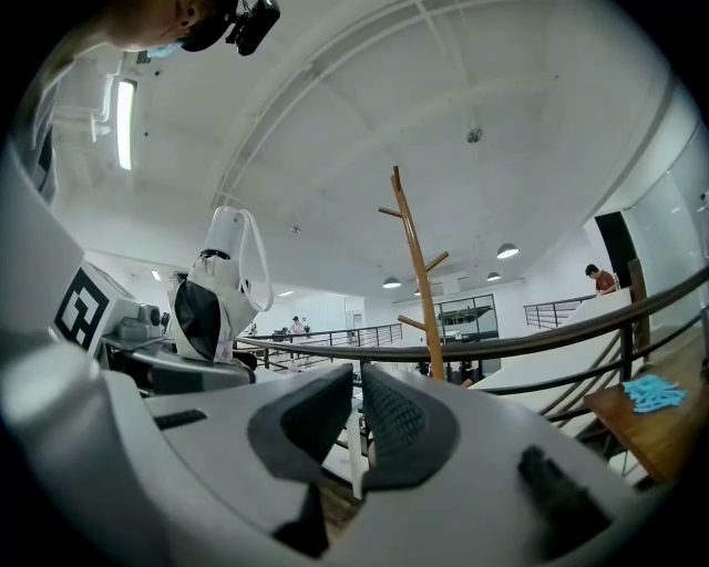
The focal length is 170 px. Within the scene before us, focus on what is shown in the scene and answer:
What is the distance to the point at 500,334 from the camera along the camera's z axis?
557.8cm

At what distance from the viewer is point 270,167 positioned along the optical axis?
89.02 inches

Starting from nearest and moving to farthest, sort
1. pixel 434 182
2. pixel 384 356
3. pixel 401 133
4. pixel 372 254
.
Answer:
pixel 384 356 → pixel 401 133 → pixel 434 182 → pixel 372 254

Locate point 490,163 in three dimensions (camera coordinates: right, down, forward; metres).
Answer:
(2.411, -2.149, 2.150)

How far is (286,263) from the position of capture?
4.054 m

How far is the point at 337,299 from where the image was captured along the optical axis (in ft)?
21.254

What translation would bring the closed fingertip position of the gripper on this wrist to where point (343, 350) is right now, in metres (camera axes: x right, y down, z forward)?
(-0.074, 0.393, 0.940)

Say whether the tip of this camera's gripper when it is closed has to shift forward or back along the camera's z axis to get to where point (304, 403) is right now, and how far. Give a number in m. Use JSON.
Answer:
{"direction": "back", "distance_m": 0.046}

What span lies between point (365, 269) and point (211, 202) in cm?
462.5

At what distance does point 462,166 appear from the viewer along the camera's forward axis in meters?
2.344

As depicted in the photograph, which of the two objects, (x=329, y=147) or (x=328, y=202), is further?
(x=328, y=202)

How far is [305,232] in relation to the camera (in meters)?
4.030

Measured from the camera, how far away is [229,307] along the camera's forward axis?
0.135 meters

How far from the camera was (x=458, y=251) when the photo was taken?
16.524ft

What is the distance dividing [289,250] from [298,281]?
0.928 metres

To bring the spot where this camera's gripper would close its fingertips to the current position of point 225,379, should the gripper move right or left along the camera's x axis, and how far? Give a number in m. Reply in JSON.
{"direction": "left", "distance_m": 0.097}

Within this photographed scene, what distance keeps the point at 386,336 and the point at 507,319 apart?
5.255 m

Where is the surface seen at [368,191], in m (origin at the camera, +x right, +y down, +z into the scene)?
(0.230, -1.763, 2.990)

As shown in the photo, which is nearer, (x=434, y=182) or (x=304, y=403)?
(x=304, y=403)

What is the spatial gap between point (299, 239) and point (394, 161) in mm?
2779

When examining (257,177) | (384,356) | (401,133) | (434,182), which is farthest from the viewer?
(434,182)

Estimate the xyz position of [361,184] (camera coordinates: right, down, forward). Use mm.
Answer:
(97, -1806, 2826)

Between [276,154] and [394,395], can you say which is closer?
[394,395]

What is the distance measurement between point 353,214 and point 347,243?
3.628 feet

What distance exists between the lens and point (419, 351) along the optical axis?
0.774 m

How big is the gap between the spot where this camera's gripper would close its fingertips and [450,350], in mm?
786

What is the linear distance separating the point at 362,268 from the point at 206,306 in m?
5.527
